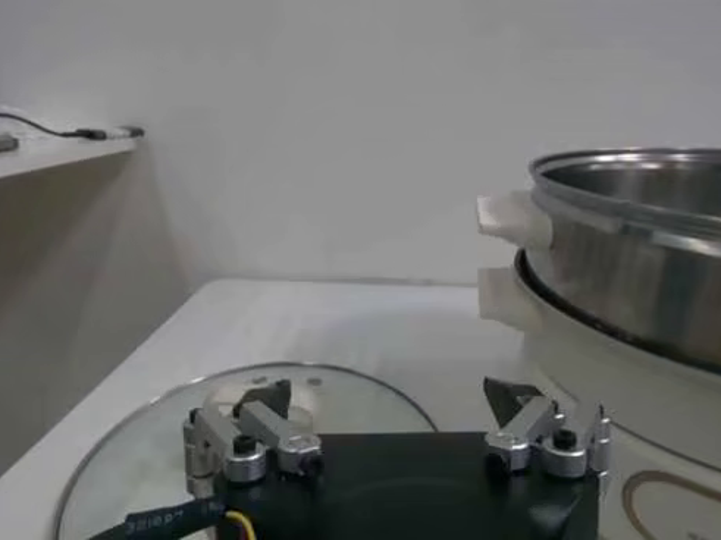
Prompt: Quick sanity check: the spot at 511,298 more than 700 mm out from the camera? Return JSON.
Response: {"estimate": false}

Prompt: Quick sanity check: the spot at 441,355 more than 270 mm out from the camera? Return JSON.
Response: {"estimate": true}

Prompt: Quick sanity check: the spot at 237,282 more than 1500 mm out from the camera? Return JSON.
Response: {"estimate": false}

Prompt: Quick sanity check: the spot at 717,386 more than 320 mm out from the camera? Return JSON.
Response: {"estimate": false}

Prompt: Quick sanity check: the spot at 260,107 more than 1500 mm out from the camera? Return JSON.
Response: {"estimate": false}

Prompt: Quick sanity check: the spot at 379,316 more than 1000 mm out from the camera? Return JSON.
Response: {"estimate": false}

